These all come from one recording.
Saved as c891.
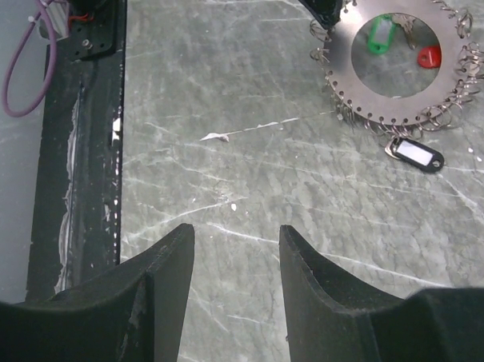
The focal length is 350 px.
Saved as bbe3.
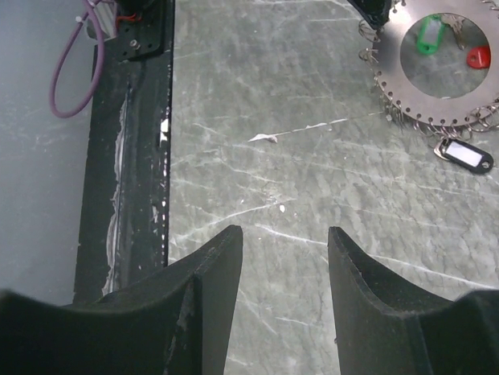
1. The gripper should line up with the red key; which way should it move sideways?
right
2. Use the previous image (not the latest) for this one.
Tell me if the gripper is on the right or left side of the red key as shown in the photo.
left
